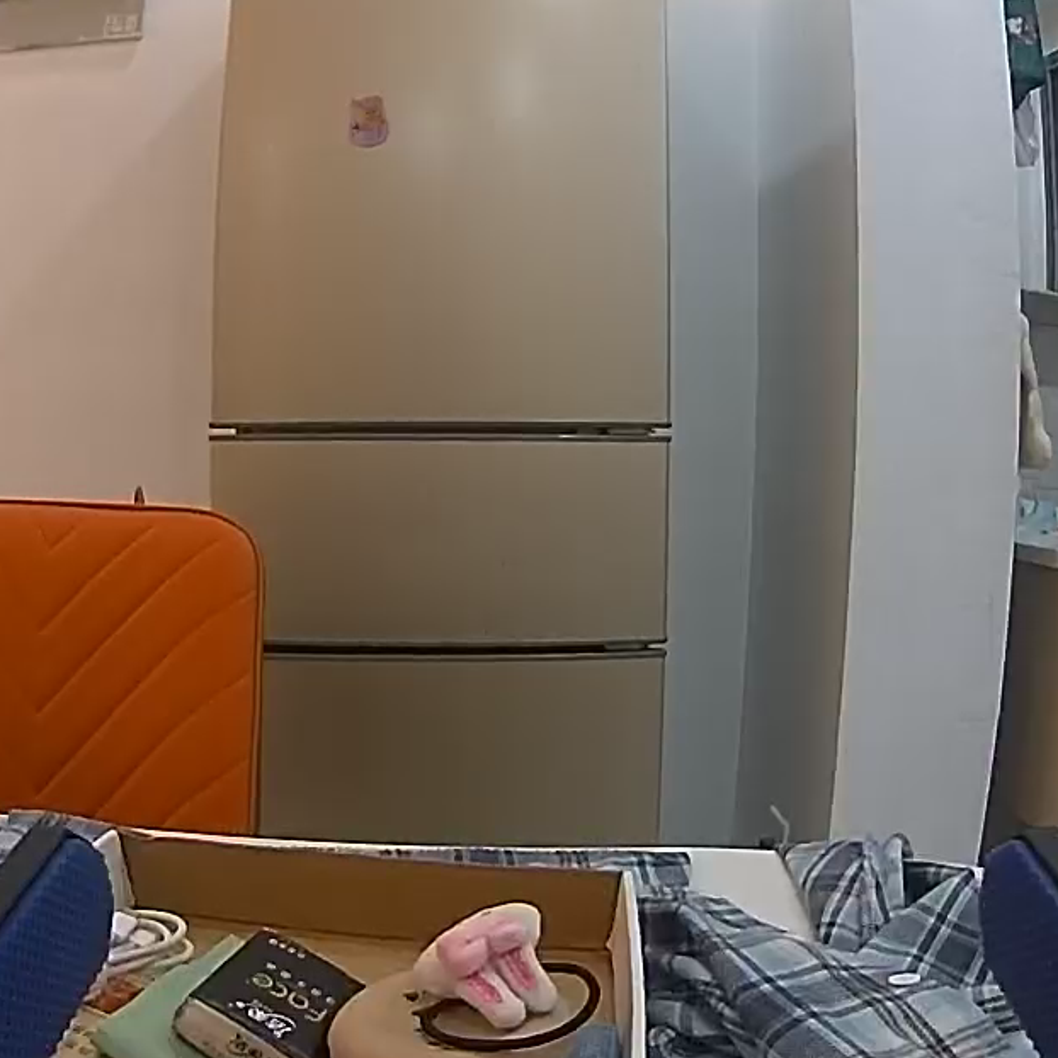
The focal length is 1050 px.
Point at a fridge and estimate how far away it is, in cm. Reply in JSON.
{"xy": [441, 337], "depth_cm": 113.5}
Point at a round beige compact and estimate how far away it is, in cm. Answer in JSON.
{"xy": [422, 1052], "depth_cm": 29.0}
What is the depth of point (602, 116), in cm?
113.1
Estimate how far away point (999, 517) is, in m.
1.287
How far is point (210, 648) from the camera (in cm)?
64.6
